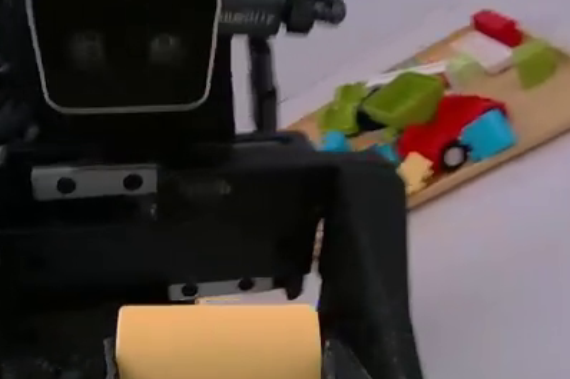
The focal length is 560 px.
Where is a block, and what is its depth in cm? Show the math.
Location: (490, 135)
Endpoints: (478, 118), (497, 154)
Size in the image = √((497 - 478)² + (154 - 118)²) = 41 px
Actual size ≈ 3.4 cm
Distance from the camera = focal length × actual size / size in the image = 560 × 3.4 / 41 = 46.4 cm
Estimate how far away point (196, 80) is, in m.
0.14
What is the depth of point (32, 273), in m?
0.17
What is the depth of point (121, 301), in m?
0.18
